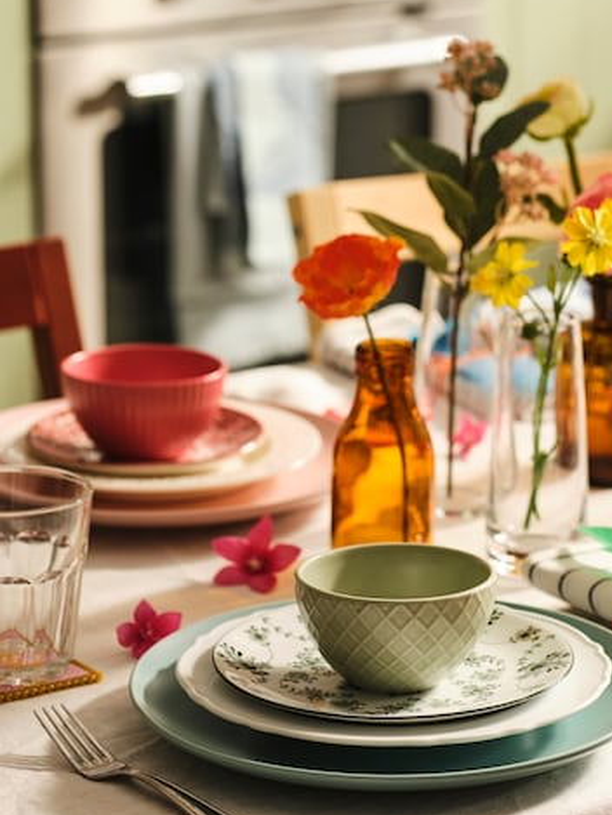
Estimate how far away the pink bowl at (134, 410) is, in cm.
196.1
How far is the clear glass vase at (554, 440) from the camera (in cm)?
187.3
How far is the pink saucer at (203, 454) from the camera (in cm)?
200.2
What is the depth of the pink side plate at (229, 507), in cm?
192.6
